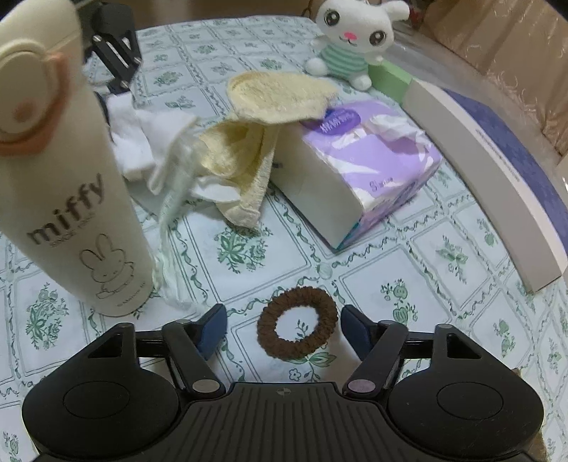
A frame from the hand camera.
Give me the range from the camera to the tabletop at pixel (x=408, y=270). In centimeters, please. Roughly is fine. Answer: 21
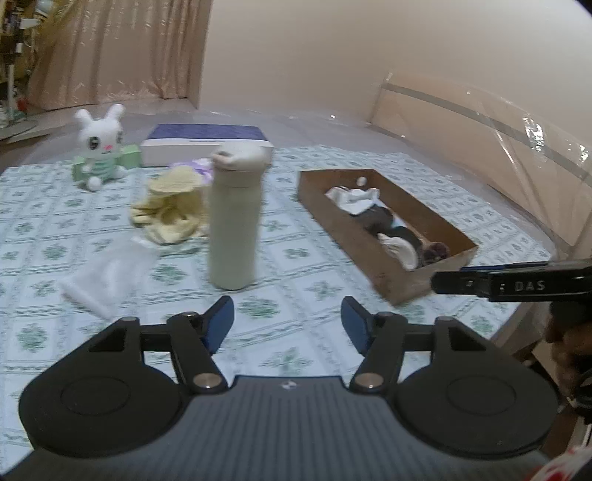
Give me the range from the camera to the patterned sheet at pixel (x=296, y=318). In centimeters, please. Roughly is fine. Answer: 32
